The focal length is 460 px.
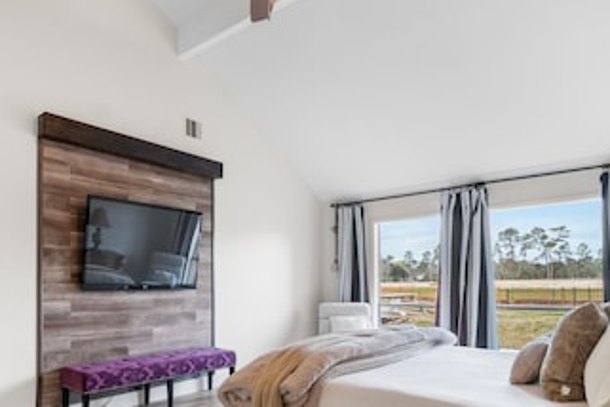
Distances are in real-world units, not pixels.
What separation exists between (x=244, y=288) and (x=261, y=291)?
1.02 ft

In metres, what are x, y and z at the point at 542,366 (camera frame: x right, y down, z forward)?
(0.91, 0.67, 1.99)

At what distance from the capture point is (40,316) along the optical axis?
3.01 m

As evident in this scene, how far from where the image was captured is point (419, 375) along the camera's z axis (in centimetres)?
212

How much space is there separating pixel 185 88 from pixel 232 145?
80 centimetres

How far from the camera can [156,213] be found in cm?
395

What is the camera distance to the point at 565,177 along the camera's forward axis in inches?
212

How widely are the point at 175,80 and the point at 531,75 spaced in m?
3.00

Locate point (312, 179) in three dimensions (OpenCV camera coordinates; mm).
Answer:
(15, -254, 6229)

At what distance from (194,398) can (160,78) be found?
298 centimetres

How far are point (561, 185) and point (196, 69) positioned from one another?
3.84 m

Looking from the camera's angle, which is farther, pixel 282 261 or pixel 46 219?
pixel 282 261

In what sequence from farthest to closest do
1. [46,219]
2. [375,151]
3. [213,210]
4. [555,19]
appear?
1. [375,151]
2. [213,210]
3. [555,19]
4. [46,219]

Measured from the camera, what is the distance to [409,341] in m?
2.79

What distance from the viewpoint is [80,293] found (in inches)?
131

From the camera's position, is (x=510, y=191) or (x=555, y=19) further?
(x=510, y=191)

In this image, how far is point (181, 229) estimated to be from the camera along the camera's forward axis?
4165 mm

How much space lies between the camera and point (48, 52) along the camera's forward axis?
11.3 ft

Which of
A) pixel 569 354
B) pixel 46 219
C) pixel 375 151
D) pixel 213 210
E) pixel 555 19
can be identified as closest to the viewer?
pixel 569 354

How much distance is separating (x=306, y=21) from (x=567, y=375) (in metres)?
3.44

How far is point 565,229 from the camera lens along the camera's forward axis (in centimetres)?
541

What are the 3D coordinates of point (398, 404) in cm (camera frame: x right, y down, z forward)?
(33, 75, 172)

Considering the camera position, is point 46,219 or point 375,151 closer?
point 46,219
